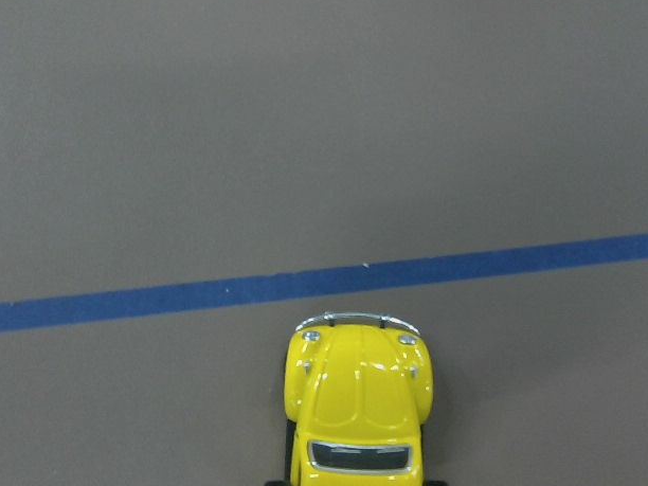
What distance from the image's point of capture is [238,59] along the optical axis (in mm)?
195

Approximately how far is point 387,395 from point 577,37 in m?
0.179

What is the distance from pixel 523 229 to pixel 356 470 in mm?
117

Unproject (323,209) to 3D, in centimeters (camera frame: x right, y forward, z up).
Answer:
(0.0, 18.8, 1.3)

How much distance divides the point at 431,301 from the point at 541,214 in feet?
0.192

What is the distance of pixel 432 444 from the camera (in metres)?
0.179

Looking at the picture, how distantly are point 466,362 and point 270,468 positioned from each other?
0.081 m

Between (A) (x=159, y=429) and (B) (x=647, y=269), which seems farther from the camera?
(B) (x=647, y=269)

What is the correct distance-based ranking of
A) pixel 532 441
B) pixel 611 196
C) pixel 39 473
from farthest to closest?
pixel 611 196, pixel 532 441, pixel 39 473

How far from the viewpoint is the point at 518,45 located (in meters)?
0.210

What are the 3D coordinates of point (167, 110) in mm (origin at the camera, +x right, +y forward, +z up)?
(-60, 189, 51)

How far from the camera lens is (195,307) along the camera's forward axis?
0.177 metres

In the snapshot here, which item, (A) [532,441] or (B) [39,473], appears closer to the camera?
(B) [39,473]

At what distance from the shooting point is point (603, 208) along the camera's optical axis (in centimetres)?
20.2

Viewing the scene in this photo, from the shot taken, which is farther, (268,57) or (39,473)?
(268,57)

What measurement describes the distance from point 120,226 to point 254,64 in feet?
0.269

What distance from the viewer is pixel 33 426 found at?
164 millimetres

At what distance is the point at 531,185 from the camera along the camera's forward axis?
0.656 feet

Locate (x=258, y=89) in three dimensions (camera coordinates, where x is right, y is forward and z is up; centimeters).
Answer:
(-2.6, 19.4, 6.1)

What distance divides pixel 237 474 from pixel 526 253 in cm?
13.6

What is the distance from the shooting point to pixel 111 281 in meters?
0.175

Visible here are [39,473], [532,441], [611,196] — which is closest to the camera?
[39,473]

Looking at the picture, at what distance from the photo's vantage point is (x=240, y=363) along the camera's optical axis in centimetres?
17.6
